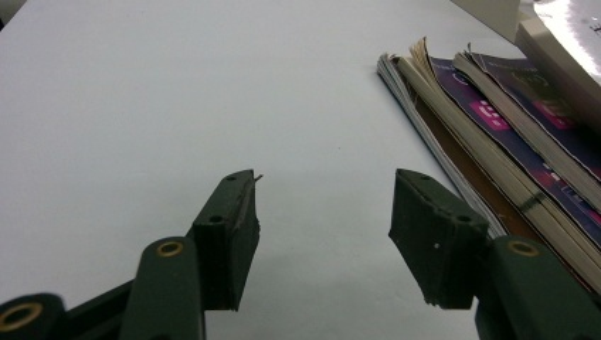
i need the depth for the surface at (16, 296)
a) 16.6 centimeters
b) 10.0 centimeters
b)
i need the depth for the surface at (390, 203)
a) 3.2 centimeters
b) 33.2 centimeters
c) 6.9 centimeters
d) 15.2 centimeters
d)
i need the depth for the surface at (376, 105)
a) 20.9 centimeters
b) 39.9 centimeters
c) 10.9 centimeters
a)
i need the depth for the surface at (183, 47)
a) 46.9 centimeters
b) 10.9 centimeters
c) 5.3 centimeters
d) 22.6 centimeters
d)
i need the depth for the surface at (553, 223)
a) 13.5 centimeters
b) 23.2 centimeters
c) 7.9 centimeters
a)
i need the depth for the surface at (408, 14)
a) 34.1 centimeters
b) 21.7 centimeters
c) 53.6 centimeters
d) 84.2 centimeters
a)
